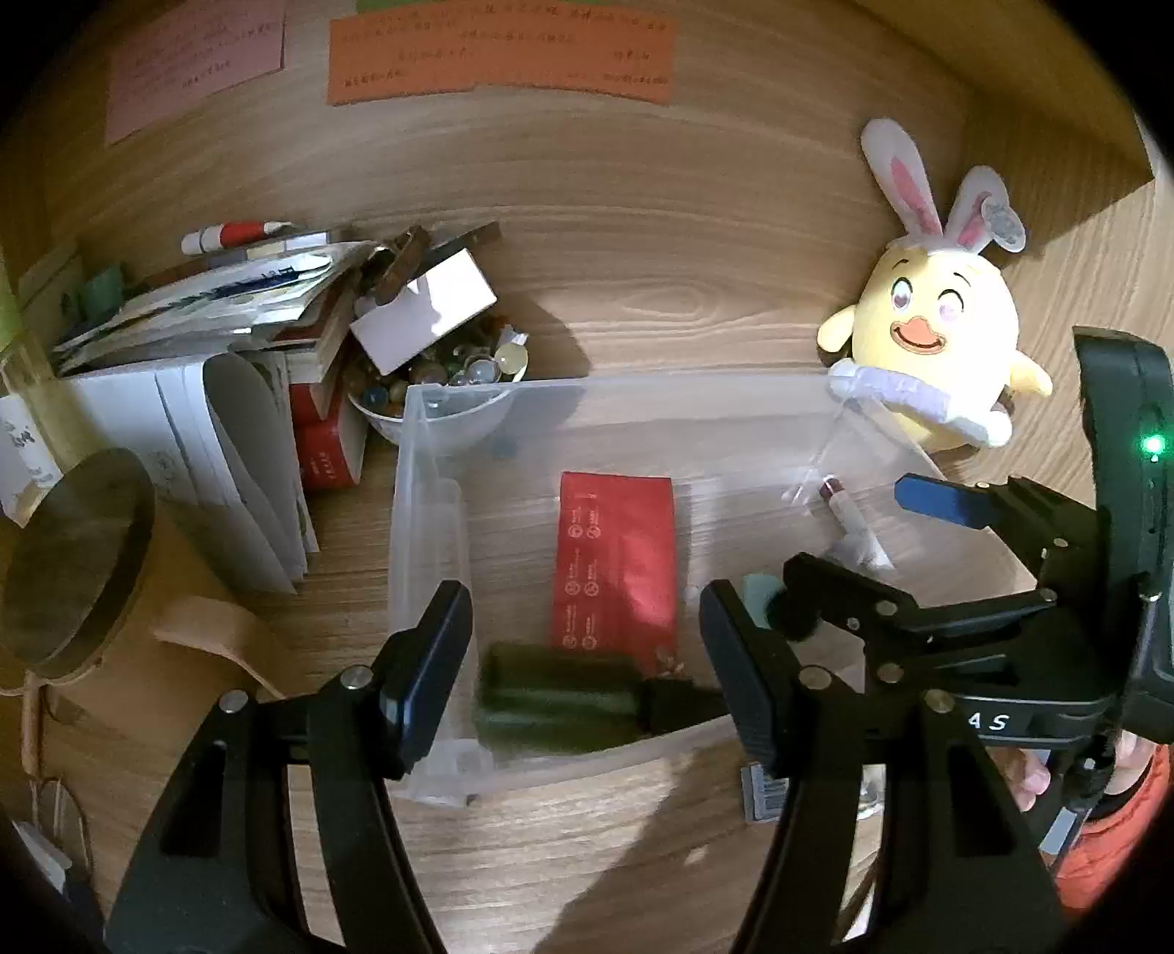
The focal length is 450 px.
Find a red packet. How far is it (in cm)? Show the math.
Position in the image: (617, 544)
Endpoints: (556, 571), (676, 578)
Apparent size = sqrt((676 - 556)**2 + (578 - 571)**2) = 120 px
Physical size ~ 5.3 cm
Depth = focal length * physical size / apparent size = 450 * 5.3 / 120 = 19.9 cm
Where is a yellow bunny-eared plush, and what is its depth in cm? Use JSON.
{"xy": [935, 316], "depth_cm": 24.3}
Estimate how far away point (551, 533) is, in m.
0.234
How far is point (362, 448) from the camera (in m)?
0.246
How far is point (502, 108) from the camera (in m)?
0.196
